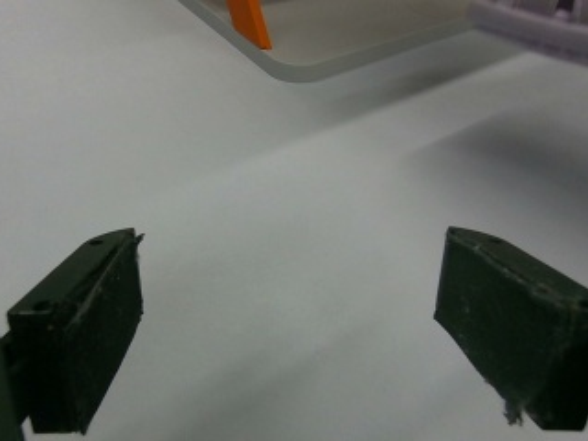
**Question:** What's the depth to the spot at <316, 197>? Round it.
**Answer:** 20 cm

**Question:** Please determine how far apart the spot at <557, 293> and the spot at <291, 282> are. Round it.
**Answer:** 11 cm

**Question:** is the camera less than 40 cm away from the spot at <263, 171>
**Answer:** Yes

